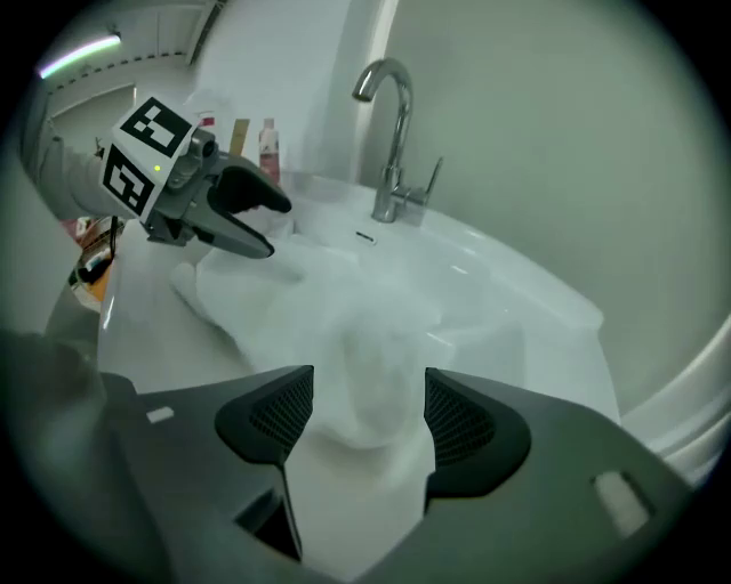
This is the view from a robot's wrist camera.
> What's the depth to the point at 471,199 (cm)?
around 38.8 centimeters
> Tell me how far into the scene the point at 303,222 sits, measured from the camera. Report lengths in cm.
around 37.4 centimeters
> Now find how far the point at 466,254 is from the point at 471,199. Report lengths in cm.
around 21.0 centimeters
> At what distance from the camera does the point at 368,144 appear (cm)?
around 46.4 centimeters
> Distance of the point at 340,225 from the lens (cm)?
around 34.8 centimeters
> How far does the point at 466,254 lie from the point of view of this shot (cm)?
around 30.1 centimeters
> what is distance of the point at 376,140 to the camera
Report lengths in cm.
around 44.5 centimeters
